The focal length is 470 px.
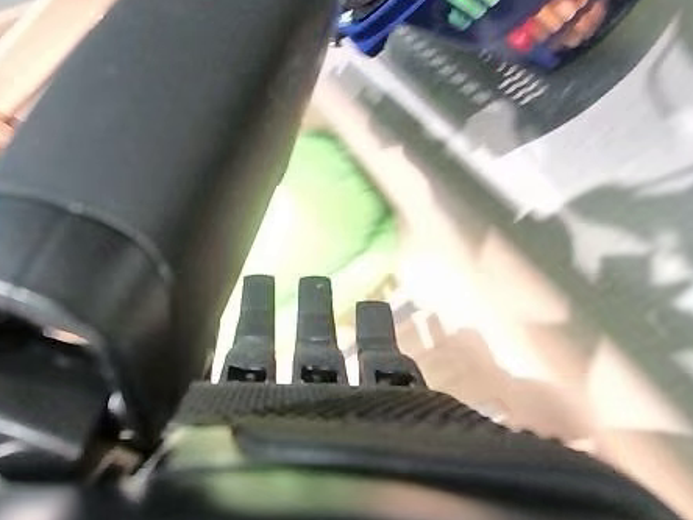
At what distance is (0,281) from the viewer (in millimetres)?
42

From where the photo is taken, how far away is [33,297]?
0.141ft

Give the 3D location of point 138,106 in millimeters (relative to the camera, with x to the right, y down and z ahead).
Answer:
(-26, -19, 55)

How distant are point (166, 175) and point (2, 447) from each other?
3.4 centimetres

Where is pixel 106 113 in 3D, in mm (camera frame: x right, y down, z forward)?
(-29, -18, 54)

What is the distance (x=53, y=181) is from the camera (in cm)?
4.8

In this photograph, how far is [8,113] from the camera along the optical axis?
583mm

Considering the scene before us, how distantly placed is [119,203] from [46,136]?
1.3 cm

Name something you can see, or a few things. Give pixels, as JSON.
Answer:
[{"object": "cabbage", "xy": [333, 224]}]

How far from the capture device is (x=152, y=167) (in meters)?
0.053

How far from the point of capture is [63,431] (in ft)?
0.152

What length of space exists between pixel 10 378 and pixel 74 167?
25 mm

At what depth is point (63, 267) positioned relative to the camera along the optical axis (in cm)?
4.5

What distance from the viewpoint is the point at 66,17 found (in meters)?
0.554

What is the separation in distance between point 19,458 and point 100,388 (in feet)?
0.033
